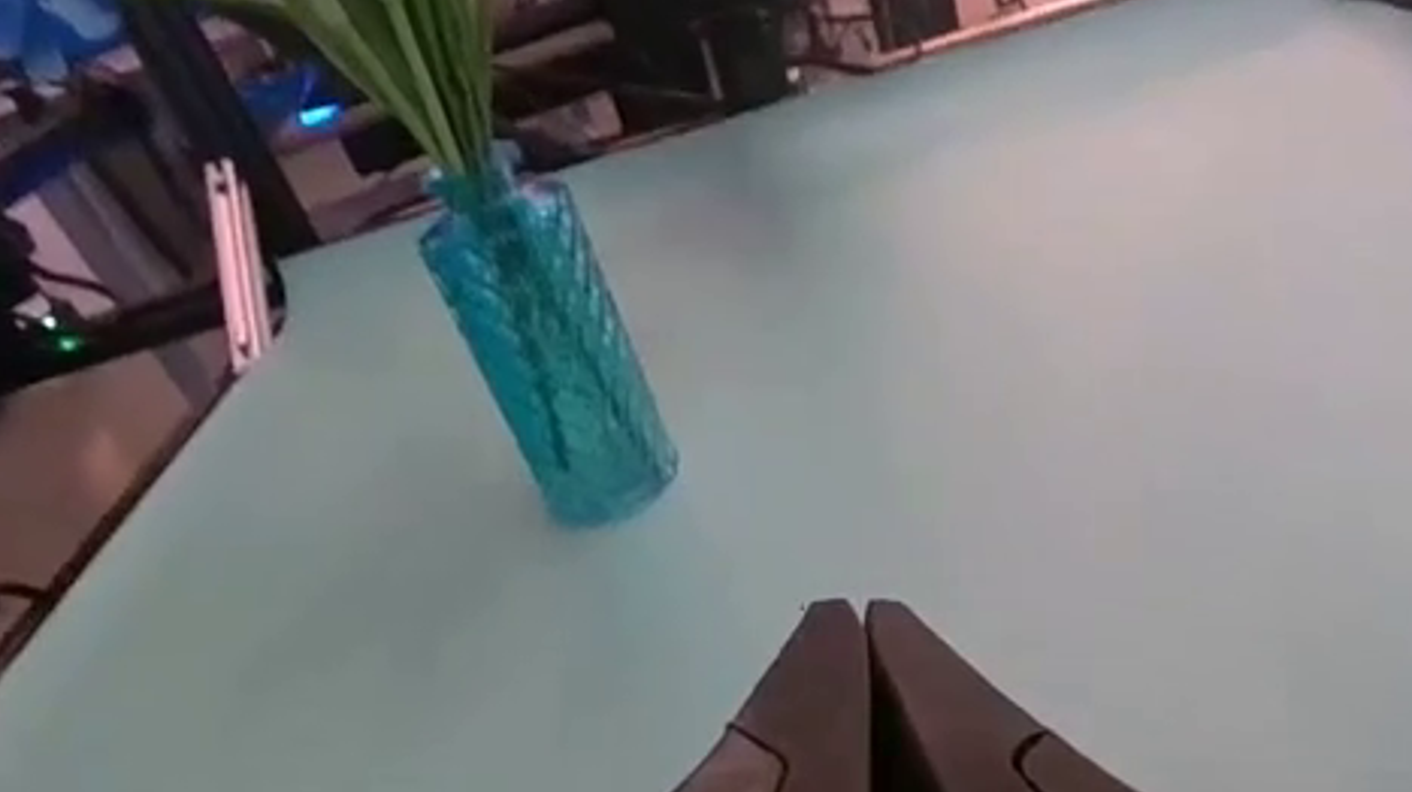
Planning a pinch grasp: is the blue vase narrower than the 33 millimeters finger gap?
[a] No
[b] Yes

a

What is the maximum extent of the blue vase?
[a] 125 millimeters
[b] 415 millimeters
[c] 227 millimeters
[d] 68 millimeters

a

